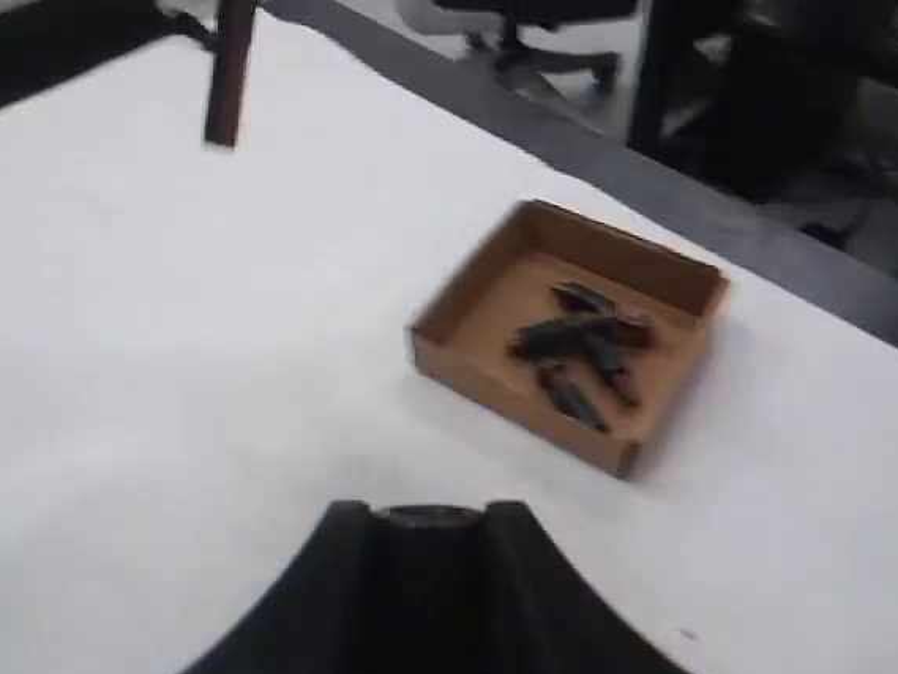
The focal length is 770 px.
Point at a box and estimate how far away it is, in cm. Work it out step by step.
Position in the image: (475, 324)
Opposite edges: (463, 264), (686, 384)
Apparent size = sqrt((686 - 463)^2 + (384 - 264)^2) = 253 px
Actual size ≈ 16.3 cm
Depth = focal length * actual size / apparent size = 770 * 16.3 / 253 = 49.6 cm
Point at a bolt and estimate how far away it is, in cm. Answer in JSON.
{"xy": [226, 71], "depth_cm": 25.4}
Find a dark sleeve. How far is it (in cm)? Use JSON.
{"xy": [425, 624], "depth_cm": 10.3}
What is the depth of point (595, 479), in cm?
45.5
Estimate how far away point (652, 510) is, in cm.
44.1
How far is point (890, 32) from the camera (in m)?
1.827
